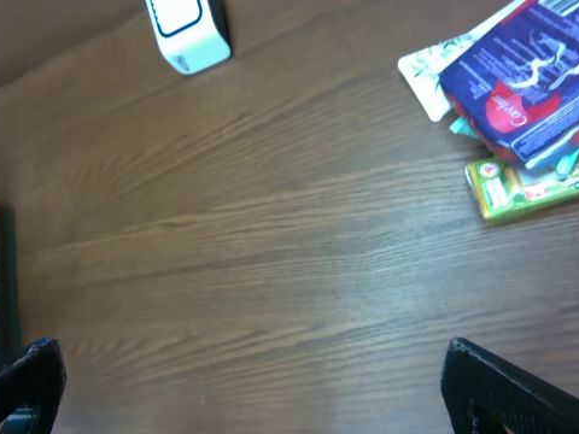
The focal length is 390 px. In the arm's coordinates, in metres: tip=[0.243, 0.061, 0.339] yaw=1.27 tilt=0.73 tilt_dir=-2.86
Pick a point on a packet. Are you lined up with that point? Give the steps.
Packet: at (542, 83)
Where the gripper would land if lowered straight down: (400, 299)
Error right in the picture ≈ 0.118 m
Error up in the picture ≈ 0.162 m
Picture right, in the arm's axes = (cos(yaw), sin(yaw)) = (cos(1.27), sin(1.27)) = (0.296, 0.955)
Picture up, in the arm's axes = (-sin(yaw), cos(yaw)) = (-0.955, 0.296)
Move = error right · picture right + error up · picture up = 0.118 · (0.296, 0.955) + 0.162 · (-0.955, 0.296) = (-0.120, 0.161) m
New position = tip + move = (0.243, 0.061) + (-0.120, 0.161) = (0.123, 0.222) m
Distance to move = √((-0.120)² + 0.161²) = 0.201 m
Lined up (within 0.02 m)? 0.201 ≥ 0.02, so no
